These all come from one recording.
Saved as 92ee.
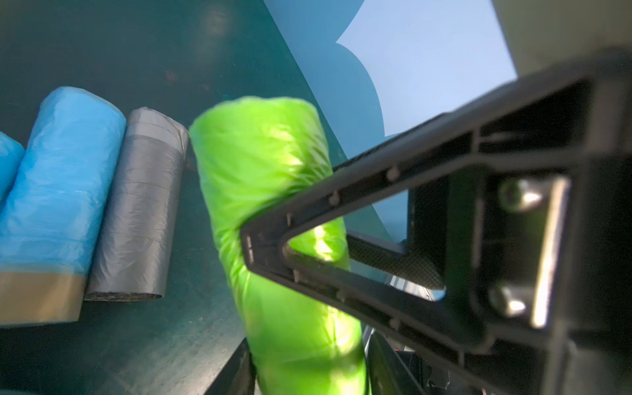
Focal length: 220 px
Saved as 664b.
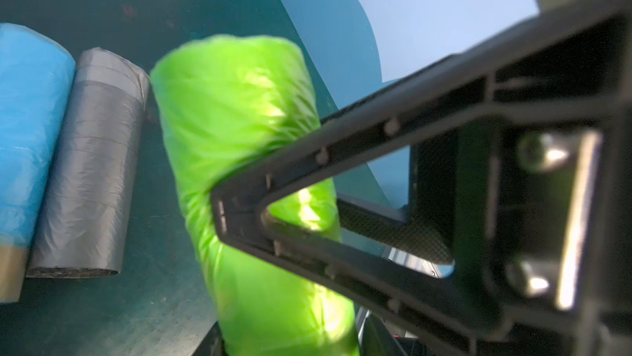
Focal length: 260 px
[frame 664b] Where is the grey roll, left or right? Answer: Left
